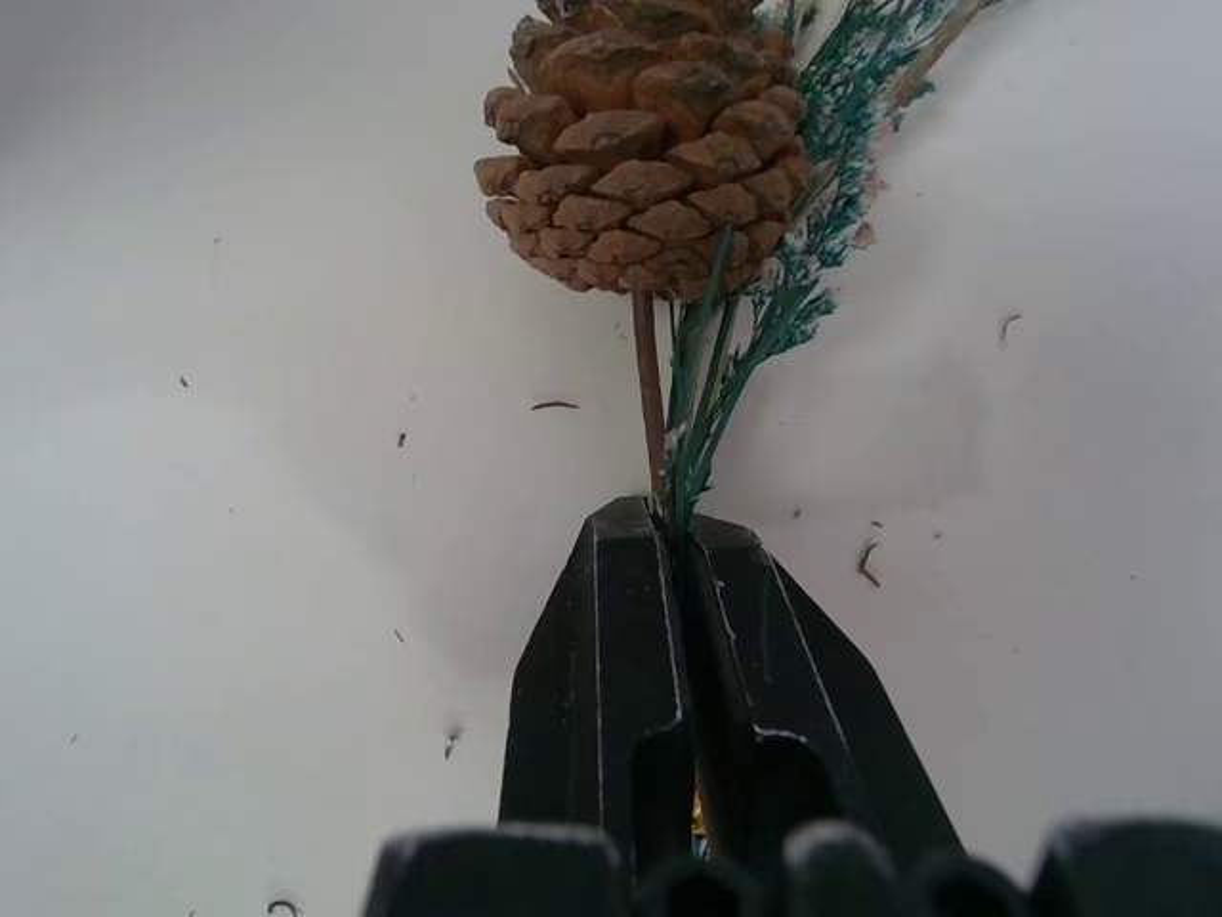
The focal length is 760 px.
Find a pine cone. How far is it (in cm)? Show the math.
Position in the image: (652, 125)
Opposite edges: (520, 149), (802, 149)
Size in pixels = 802 - 520 = 282 px
Actual size ~ 3.4 cm
Distance from the camera = focal length * actual size / size in pixels = 760 * 3.4 / 282 = 9.2 cm
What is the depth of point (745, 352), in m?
0.099
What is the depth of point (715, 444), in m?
0.099
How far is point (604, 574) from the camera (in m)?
0.075
